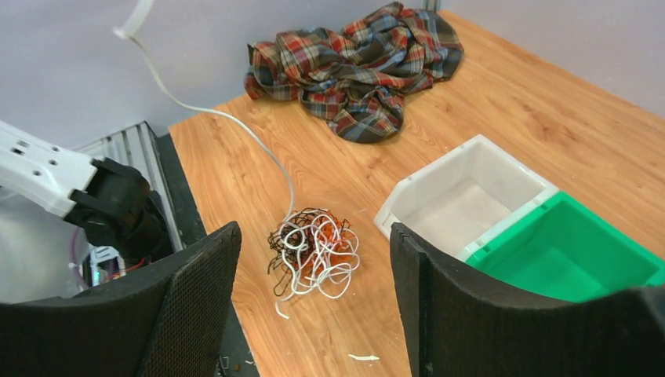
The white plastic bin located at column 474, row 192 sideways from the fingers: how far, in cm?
21.6 centimeters to the right
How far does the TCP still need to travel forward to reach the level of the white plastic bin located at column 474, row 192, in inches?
approximately 9.0 inches
